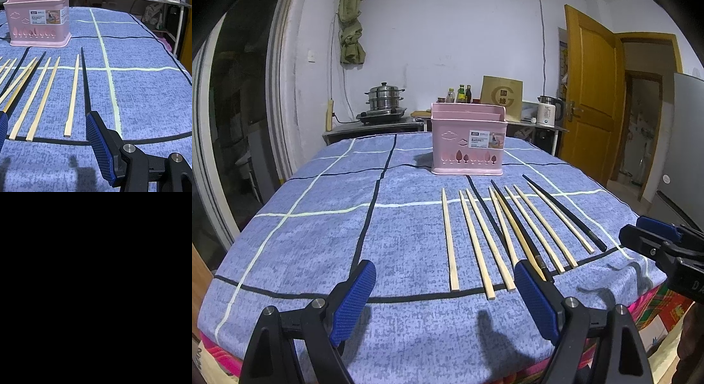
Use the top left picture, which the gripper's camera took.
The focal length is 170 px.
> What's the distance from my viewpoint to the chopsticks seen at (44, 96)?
23.7 cm
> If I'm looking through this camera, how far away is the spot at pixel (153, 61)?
33.9 cm
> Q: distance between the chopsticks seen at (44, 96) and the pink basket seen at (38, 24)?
19.8 cm
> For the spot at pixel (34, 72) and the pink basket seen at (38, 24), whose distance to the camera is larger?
the pink basket seen at (38, 24)
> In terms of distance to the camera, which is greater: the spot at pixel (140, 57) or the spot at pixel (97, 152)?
the spot at pixel (140, 57)
